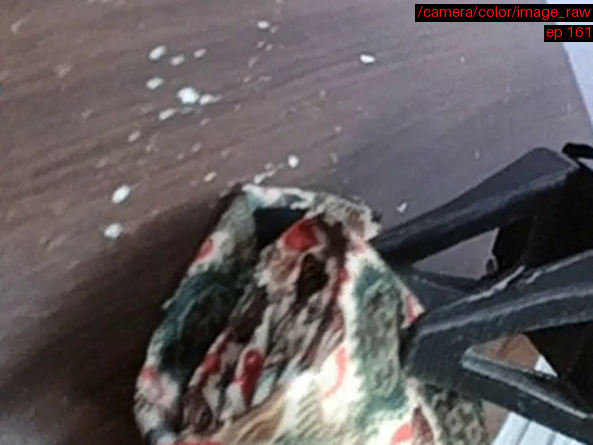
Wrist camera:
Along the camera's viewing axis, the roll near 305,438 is 11.4 centimetres out.
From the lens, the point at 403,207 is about 24.8 centimetres away.
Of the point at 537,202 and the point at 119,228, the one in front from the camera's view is the point at 119,228.
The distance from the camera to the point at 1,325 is 12.1 centimetres.
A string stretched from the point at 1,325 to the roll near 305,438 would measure 6.9 centimetres.
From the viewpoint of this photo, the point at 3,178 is 12.9 centimetres away.
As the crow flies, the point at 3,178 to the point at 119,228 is 3.3 centimetres.
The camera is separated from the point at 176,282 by 15.9 centimetres.
